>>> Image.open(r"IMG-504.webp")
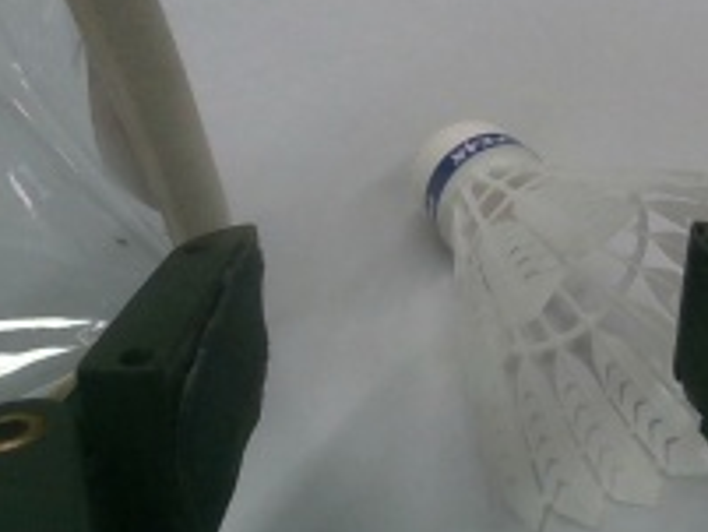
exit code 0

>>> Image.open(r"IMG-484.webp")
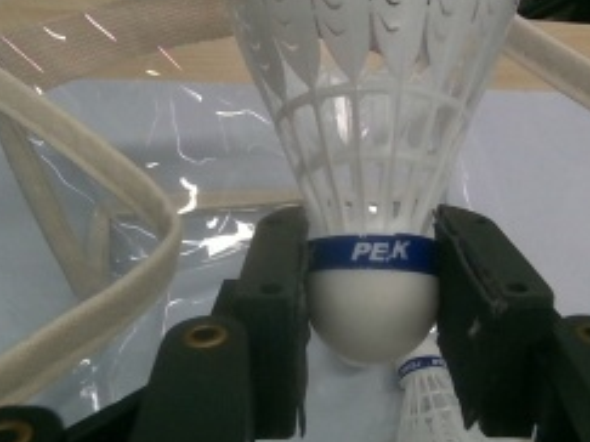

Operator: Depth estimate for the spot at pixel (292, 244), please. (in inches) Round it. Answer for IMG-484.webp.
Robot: 4in.
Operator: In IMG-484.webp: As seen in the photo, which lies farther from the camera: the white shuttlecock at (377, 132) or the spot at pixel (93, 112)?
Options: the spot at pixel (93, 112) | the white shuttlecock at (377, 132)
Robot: the spot at pixel (93, 112)
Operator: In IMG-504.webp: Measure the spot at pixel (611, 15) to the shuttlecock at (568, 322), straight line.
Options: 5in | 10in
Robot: 5in
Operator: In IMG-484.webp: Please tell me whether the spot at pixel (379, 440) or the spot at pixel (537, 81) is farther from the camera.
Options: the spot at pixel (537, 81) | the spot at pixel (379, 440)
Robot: the spot at pixel (537, 81)
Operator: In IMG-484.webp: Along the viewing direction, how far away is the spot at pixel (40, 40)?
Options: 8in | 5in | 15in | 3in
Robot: 8in
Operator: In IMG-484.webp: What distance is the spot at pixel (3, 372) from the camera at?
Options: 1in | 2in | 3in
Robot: 3in
